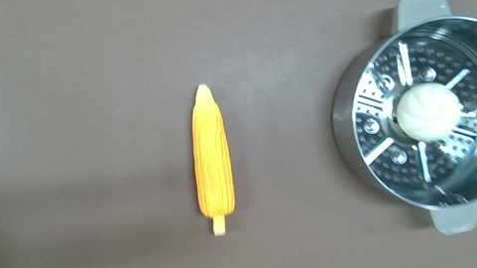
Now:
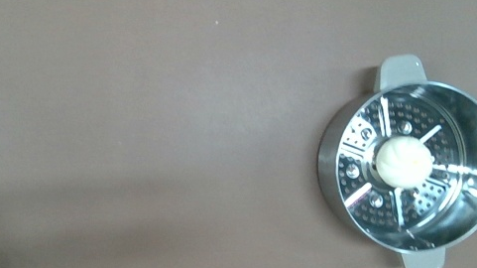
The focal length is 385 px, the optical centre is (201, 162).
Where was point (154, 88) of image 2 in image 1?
[150, 50]
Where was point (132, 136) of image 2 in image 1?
[130, 103]
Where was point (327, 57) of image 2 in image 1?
[337, 1]
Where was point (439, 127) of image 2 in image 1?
[467, 71]
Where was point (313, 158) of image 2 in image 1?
[328, 115]
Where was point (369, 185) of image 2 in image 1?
[390, 140]
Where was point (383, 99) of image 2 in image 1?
[401, 45]
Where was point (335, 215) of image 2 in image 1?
[355, 176]
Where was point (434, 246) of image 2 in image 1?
[467, 201]
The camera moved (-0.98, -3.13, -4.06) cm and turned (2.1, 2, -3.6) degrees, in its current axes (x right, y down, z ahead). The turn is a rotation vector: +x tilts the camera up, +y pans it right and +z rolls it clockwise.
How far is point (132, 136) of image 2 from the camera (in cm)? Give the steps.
Same point in image 1: (130, 103)
Lens distortion: small
Without the rotation = (130, 103) rotated by (-2.1, -2, 3.6) degrees = (120, 112)
Disparity in y = 112 − 136 = -24 px
Pixels from centre = 112 − 162 = -50 px
Depth = (focal length × move down − pixels from centre × move ahead) / disparity = (385 × (-3.13) − (-50) × (-4.06)) / (-24) = (-1205.05 − 203) / (-24) = -1408.05 / (-24) = 58.7 cm
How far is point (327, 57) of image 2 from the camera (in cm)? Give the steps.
Same point in image 1: (337, 1)
Lens distortion: small
Without the rotation = (337, 1) rotated by (-2.1, -2, 3.6) degrees = (329, 27)
Disparity in y = 27 − 57 = -30 px
Pixels from centre = 27 − 162 = -135 px
Depth = (focal length × move down − pixels from centre × move ahead) / disparity = (385 × (-3.13) − (-135) × (-4.06)) / (-30) = (-1205.05 − 548.1) / (-30) = -1753.15 / (-30) = 58.4 cm
